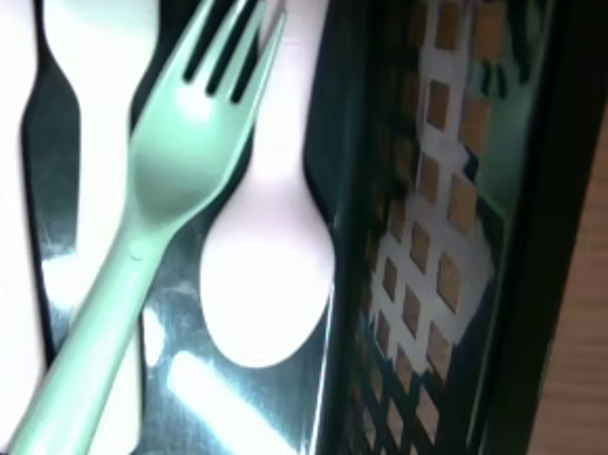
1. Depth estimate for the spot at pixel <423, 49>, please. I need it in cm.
13.2
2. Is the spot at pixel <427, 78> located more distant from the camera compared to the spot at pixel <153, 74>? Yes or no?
No.
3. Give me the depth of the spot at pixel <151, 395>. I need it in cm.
18.8
